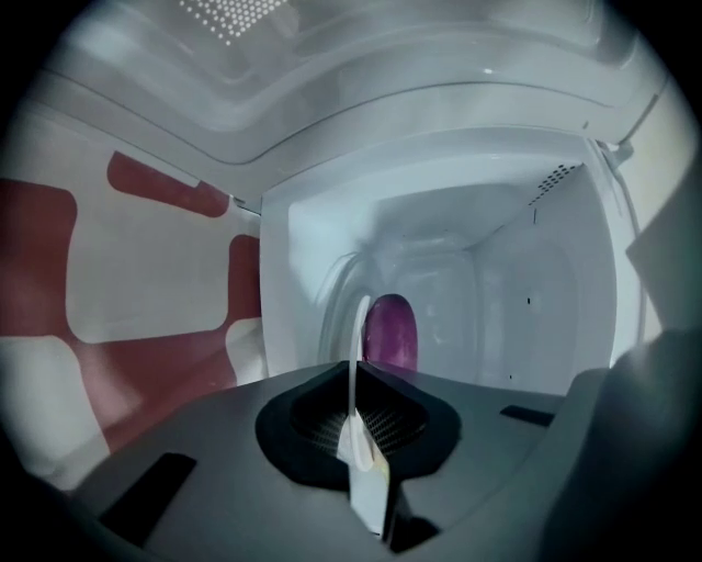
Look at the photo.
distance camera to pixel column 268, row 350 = 0.09 m.
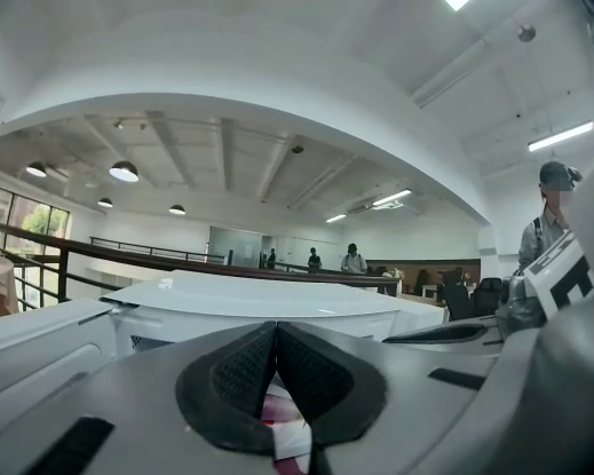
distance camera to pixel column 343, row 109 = 1.40 m.
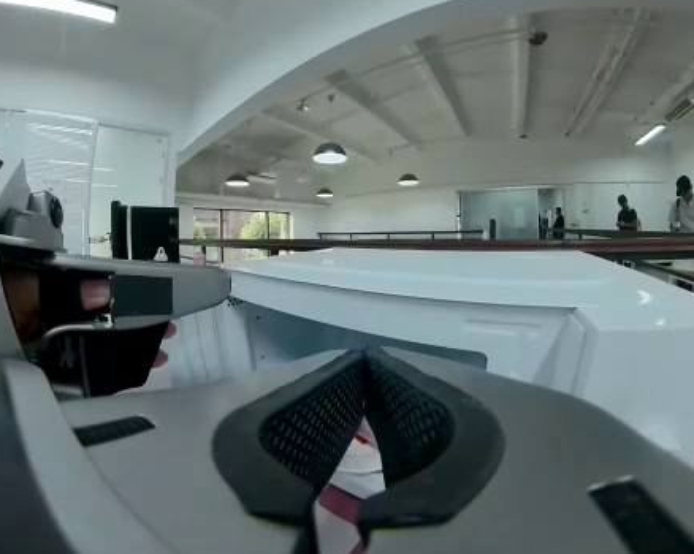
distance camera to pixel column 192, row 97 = 2.40 m.
